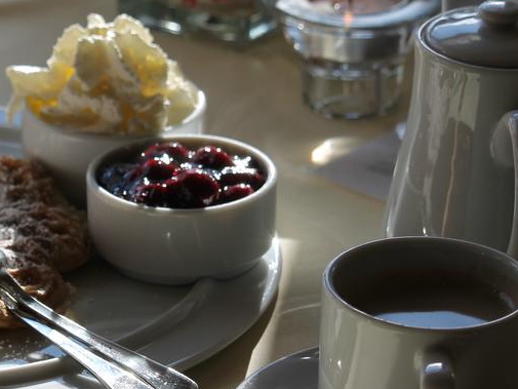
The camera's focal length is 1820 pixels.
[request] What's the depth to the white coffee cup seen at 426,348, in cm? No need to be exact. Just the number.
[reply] 61
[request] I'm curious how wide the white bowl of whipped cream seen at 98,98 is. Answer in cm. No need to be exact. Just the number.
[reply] 8
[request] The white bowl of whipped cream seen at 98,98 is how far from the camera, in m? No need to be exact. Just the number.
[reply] 0.84
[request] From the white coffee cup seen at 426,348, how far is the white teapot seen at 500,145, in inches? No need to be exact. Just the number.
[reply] 5
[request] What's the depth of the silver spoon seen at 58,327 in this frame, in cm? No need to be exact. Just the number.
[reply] 74
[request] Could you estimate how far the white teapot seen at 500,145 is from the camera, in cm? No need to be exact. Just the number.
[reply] 70
